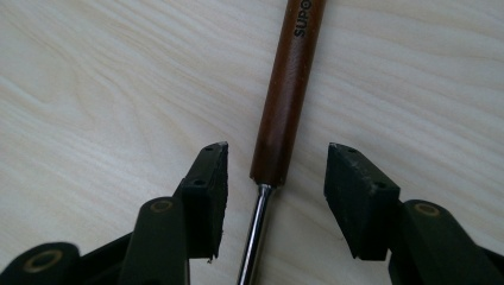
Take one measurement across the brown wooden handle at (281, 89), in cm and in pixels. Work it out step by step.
True size ≈ 1.7 cm
Opposite edges: (268, 86), (303, 94)
Size in the image = √((303 − 268)² + (94 − 86)²) = 36 px
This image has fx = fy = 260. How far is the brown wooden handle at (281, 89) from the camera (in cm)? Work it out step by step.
Distance from the camera = focal length × true size / size in the image = 260 × 1.7 / 36 = 12.3 cm
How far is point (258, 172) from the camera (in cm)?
12.1
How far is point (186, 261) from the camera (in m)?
0.05
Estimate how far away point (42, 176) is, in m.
0.15
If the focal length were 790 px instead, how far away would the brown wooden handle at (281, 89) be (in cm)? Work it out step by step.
Distance from the camera = focal length × true size / size in the image = 790 × 1.7 / 36 = 37.3 cm
